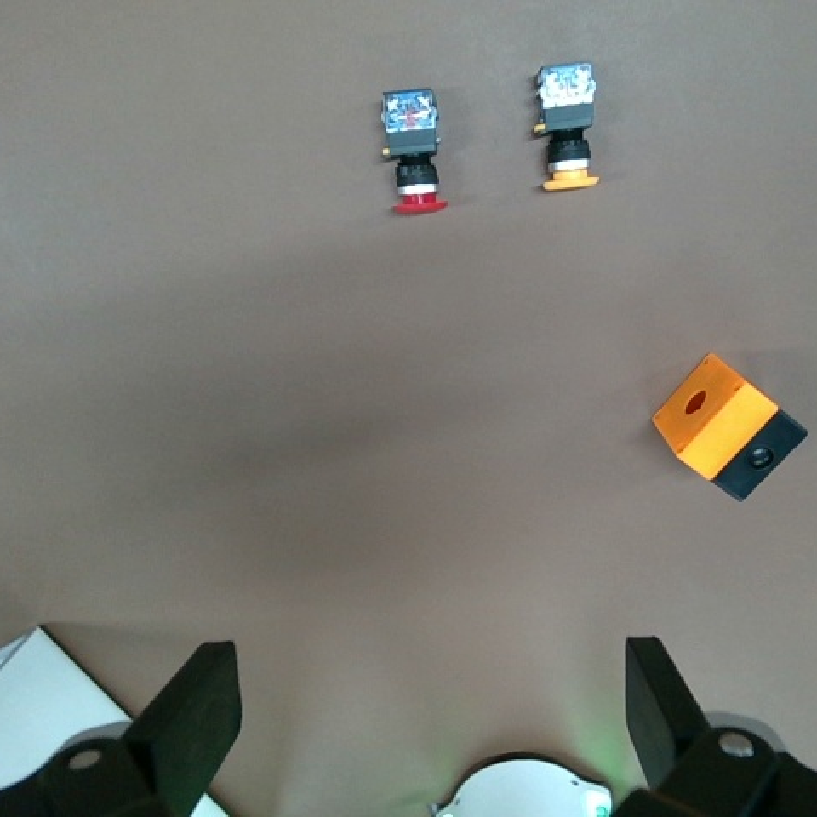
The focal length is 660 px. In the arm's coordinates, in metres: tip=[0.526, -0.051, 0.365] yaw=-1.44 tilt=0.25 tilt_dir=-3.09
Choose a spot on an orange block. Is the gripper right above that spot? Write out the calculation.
Orange block: pixel (727, 428)
Where the gripper would land: (465, 318)
Gap right in the image ≈ 0.186 m
Gap up in the image ≈ -0.064 m
Image right, in the arm's axes = (cos(yaw), sin(yaw)) = (cos(-1.44), sin(-1.44)) = (0.130, -0.991)
Image up, in the arm's axes = (-sin(yaw), cos(yaw)) = (0.991, 0.130)
Move = gap right × image right + gap up × image up = 0.186 × (0.130, -0.991) + (-0.064) × (0.991, 0.130) = (-0.039, -0.193) m
Target = tip + move = (0.526, -0.051) + (-0.039, -0.193) = (0.487, -0.244) m
Distance to move = √((-0.039)² + (-0.193)²) = 0.197 m
Lined up (within 0.02 m)? 0.197 ≥ 0.02, so no
